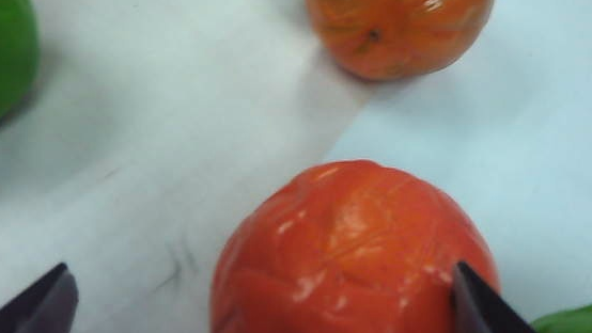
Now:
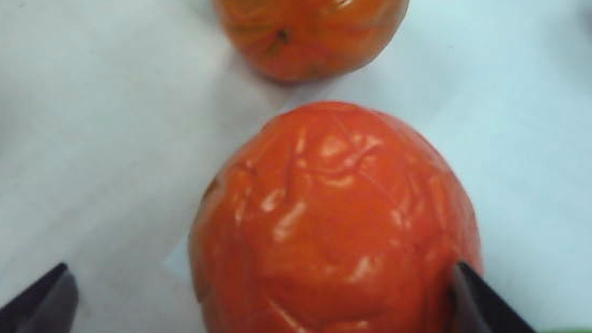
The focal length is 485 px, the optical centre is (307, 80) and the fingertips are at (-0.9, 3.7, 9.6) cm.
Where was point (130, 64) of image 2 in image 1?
[228, 60]
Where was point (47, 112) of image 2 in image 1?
[157, 99]
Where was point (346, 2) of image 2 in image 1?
[435, 6]
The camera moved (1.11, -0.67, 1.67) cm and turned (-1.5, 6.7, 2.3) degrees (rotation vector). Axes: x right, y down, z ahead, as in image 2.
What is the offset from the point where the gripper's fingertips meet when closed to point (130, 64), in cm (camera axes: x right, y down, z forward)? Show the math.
Same point in image 1: (228, 60)
Lens distortion: small
With the camera's turn undone = (228, 60) rotated by (1.5, -6.7, -2.3) degrees = (167, 51)
Shift in x = 167 - 130 = 37 px
Pixels from centre = 167 - 307 = -140 px
Depth = (focal length × move right - pixels from centre × move ahead) / shift = (485 × 1.11 - (-140) × 1.67) / 37 = (538.35 - (-233.8)) / 37 = 772.15 / 37 = 20.9 cm
Right of the camera = (x - centre x) × depth / focal length = (130 - 307) × 20.9 / 485 = -7.6 cm
Down from the camera = (y - centre y) × depth / focal length = (64 - 80) × 20.9 / 485 = -0.7 cm
Offset = (right, down, depth) - fingertips = (-7.6, -0.7, 20.9) - (-0.9, 3.7, 9.6) = (-6.7, -4.4, 11.3) cm
Between the fingers? no
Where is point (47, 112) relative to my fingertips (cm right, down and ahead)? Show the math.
Same point in image 1: (157, 99)
Lens distortion: small
With the camera's turn undone = (157, 99) rotated by (1.5, -6.7, -2.3) degrees = (93, 94)
Shift in x = 93 - 47 = 46 px
Pixels from centre = 93 - 307 = -214 px
Depth = (focal length × move right - pixels from centre × move ahead) / shift = (485 × 1.11 - (-214) × 1.67) / 46 = (538.35 - (-357.38)) / 46 = 895.73 / 46 = 19.5 cm
Right of the camera = (x - centre x) × depth / focal length = (47 - 307) × 19.5 / 485 = -10.5 cm
Down from the camera = (y - centre y) × depth / focal length = (112 - 80) × 19.5 / 485 = 1.3 cm
Offset = (right, down, depth) - fingertips = (-10.5, 1.3, 19.5) - (-0.9, 3.7, 9.6) = (-9.6, -2.4, 9.9) cm
Between the fingers? no
